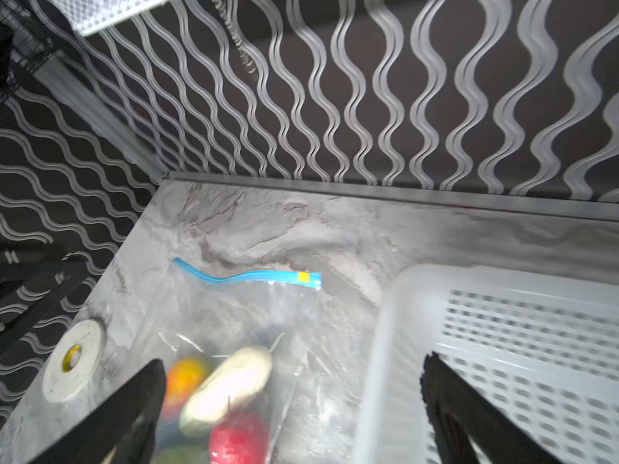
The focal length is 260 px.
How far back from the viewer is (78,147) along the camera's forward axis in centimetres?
50.8

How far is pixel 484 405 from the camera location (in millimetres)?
73

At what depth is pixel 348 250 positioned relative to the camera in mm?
371

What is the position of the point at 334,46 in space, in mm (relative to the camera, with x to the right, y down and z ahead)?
(26, -191, 282)

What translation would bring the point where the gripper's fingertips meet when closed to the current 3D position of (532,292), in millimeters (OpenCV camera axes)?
(164, -8, 99)

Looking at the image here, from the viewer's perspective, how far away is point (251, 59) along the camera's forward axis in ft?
1.076

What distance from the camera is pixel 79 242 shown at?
531mm

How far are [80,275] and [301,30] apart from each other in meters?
0.317

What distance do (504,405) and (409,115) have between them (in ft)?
0.958

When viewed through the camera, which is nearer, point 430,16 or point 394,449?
point 430,16

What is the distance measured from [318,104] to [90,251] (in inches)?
22.73

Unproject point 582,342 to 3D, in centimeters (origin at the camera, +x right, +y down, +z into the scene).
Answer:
(20.7, 7.8, 21.2)

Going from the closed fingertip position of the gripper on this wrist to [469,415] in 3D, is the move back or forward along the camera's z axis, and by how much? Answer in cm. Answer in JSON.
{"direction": "back", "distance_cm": 1.8}

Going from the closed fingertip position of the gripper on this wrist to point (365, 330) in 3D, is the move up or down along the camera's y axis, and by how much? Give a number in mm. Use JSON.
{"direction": "down", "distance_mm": 61}

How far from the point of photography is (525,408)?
0.242 m

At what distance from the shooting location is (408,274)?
226 millimetres

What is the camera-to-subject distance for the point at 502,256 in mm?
307

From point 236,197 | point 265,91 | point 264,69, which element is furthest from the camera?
point 236,197

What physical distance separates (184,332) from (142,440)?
354 millimetres

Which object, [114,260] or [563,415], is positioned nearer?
[563,415]

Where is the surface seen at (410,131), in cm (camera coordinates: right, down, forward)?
(12.8, -12.0, 33.5)

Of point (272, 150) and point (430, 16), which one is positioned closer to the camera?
point (430, 16)

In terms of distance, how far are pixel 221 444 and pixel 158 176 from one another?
1.987 feet

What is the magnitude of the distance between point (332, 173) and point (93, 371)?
50.2cm

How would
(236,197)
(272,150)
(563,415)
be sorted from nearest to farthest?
(563,415), (272,150), (236,197)

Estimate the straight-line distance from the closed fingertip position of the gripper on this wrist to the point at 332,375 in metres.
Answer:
0.238

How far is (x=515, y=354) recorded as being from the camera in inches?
9.88
